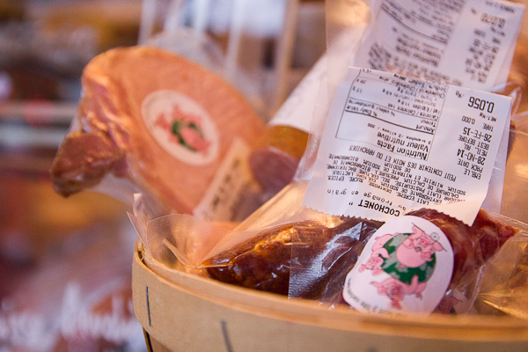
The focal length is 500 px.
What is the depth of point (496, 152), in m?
0.20
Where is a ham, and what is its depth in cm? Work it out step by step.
Pixel: (153, 126)
Edge pixels: (65, 138), (257, 115)
Apparent size = √((257 − 65)² + (138 − 115)²) = 193 px
True size ≈ 11.7 cm
Depth = focal length × true size / apparent size = 500 × 11.7 / 193 = 30.3 cm
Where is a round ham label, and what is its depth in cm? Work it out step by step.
Pixel: (401, 268)
Edge pixels: (351, 305), (446, 237)
Apparent size = √((446 − 351)² + (305 − 237)²) = 117 px
True size ≈ 3.9 cm
Depth = focal length × true size / apparent size = 500 × 3.9 / 117 = 16.7 cm
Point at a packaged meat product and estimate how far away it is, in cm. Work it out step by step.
Pixel: (342, 253)
Edge pixels: (202, 264), (514, 232)
Apparent size = √((514 − 202)² + (264 − 232)²) = 314 px
True size ≈ 12.3 cm
Depth = focal length × true size / apparent size = 500 × 12.3 / 314 = 19.6 cm
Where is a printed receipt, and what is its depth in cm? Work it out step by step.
Pixel: (407, 147)
Edge pixels: (315, 163), (509, 124)
Apparent size = √((509 − 315)² + (163 − 124)²) = 198 px
True size ≈ 8.0 cm
Depth = focal length × true size / apparent size = 500 × 8.0 / 198 = 20.2 cm
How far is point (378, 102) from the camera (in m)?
0.20
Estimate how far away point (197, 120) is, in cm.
32.0
